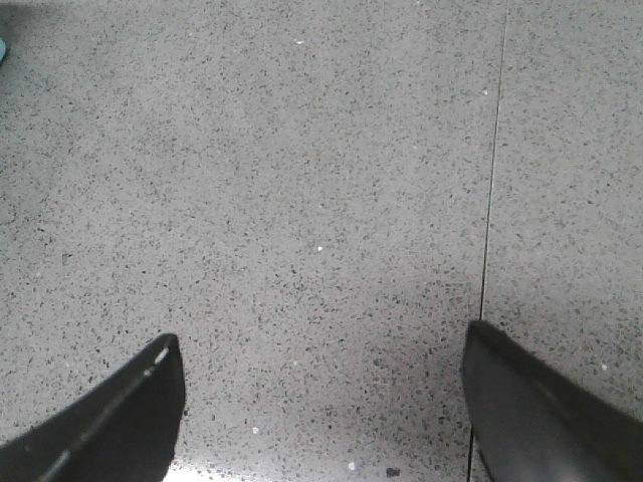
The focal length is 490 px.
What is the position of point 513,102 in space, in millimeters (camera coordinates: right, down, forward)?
(138, -89, 351)

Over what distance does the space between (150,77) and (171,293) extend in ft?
0.615

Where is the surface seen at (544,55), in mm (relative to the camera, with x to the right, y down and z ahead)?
(164, -126, 363)

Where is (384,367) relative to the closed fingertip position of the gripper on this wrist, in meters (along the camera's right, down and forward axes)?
(0.036, 0.050, 0.179)

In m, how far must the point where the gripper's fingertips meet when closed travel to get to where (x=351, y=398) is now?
0.188

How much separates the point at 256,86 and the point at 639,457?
0.366m

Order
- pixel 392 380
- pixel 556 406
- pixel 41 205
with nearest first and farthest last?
1. pixel 556 406
2. pixel 392 380
3. pixel 41 205

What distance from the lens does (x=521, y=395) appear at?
8.5cm

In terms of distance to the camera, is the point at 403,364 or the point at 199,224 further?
the point at 199,224

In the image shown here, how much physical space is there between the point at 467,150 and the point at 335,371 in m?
0.174

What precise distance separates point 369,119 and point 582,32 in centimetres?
16.9

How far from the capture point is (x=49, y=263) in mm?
354

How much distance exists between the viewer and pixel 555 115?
343 millimetres

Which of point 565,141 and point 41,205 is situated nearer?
point 565,141

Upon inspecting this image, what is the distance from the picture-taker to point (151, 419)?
0.093 m

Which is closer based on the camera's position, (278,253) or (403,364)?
(403,364)

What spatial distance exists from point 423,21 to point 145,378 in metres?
0.372

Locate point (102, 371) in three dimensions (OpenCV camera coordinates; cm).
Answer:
(-13.8, 9.1, 31.9)

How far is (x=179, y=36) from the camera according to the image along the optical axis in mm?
421

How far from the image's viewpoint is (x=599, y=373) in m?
0.278

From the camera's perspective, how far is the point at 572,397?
8.0 centimetres

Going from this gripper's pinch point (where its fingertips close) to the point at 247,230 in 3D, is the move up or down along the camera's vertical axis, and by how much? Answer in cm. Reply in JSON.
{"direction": "up", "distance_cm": 3.1}

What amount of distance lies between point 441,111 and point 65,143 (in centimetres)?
29.1

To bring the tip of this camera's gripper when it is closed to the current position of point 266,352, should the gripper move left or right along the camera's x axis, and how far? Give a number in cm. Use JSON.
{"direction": "left", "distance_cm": 3.5}

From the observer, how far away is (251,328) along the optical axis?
0.315 metres

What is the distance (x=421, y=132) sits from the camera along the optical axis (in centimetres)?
35.3

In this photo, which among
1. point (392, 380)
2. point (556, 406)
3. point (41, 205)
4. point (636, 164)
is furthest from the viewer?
point (41, 205)
